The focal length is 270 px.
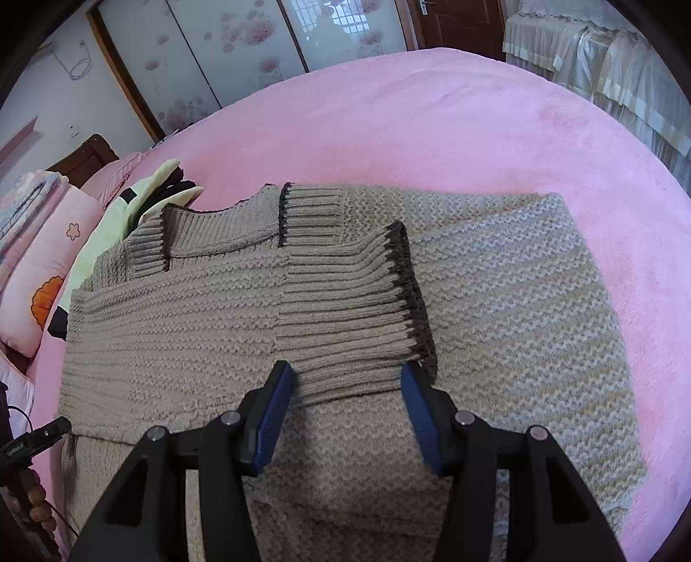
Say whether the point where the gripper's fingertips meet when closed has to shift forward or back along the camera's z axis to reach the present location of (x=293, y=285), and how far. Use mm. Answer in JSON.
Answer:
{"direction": "forward", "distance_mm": 23}

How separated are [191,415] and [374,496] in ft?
0.34

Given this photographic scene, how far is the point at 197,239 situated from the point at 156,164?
89.5cm

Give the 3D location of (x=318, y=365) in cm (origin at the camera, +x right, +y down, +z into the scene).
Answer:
(-1.3, 3.4, 12.6)

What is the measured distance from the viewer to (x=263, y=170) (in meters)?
0.30

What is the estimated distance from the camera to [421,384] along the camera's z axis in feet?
0.31

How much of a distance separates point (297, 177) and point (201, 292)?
160 mm

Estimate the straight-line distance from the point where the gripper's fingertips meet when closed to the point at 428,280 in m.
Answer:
0.07

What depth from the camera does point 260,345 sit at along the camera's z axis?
0.461 ft

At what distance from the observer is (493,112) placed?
24.9cm

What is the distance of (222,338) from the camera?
14.8 cm

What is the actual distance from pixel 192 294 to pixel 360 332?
0.13 meters

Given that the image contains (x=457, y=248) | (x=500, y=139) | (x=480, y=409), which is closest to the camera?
(x=480, y=409)

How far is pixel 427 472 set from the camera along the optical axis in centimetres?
9.1

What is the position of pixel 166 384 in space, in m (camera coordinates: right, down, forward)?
(-0.117, 0.058, 0.136)

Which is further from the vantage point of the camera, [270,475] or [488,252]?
[488,252]

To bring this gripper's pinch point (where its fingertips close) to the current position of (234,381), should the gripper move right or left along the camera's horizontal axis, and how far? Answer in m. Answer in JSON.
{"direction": "left", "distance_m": 0.063}

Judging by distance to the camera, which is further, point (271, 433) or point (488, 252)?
point (488, 252)

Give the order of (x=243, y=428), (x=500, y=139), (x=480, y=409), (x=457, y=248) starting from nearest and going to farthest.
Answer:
(x=243, y=428)
(x=480, y=409)
(x=457, y=248)
(x=500, y=139)

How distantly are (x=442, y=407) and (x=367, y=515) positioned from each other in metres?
0.06

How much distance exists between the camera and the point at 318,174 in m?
0.25

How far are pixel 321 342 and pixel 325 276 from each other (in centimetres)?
3.9

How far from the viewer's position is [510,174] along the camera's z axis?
17.7 centimetres

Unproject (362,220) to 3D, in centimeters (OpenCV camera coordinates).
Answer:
(1.1, -5.2, 17.7)

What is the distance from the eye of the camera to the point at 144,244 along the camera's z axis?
0.698 ft

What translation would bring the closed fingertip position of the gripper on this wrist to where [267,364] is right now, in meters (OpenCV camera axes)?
(-0.043, 0.000, 0.005)
